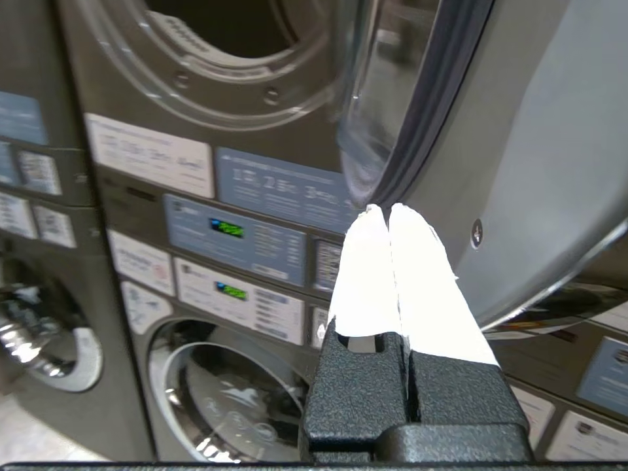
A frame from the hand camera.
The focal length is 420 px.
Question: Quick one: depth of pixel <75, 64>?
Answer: 0.776 m

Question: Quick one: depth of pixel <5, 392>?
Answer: 1.746 m

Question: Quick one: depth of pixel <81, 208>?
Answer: 0.991 m

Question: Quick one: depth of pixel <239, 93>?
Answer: 0.658 m

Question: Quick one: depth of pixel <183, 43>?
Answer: 0.691 m

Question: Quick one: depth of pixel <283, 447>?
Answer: 0.995 m

